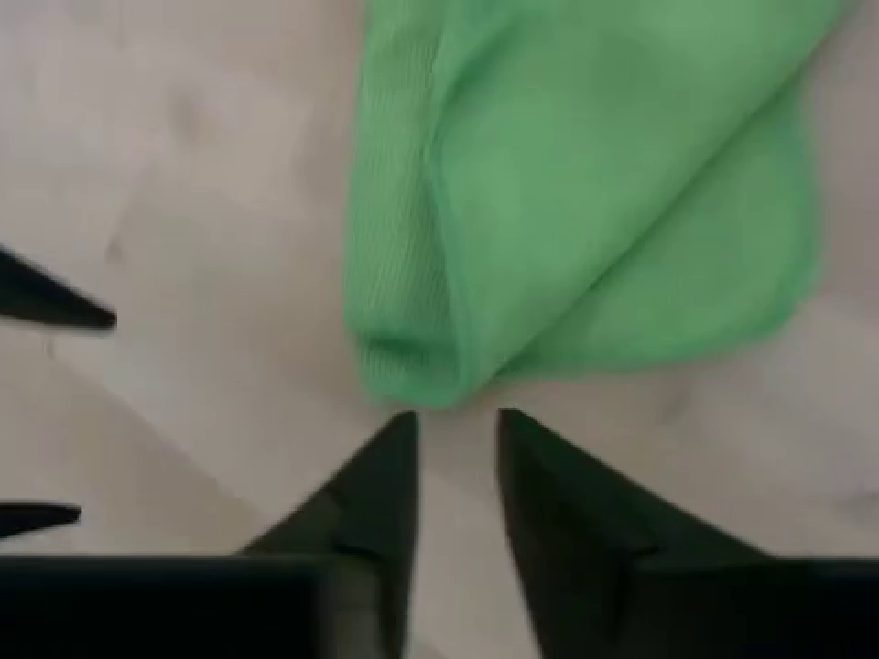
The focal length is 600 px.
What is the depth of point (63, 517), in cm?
13.8
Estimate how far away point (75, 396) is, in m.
0.25
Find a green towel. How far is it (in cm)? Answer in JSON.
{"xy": [581, 226], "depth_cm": 15.8}
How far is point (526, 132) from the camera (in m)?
0.16
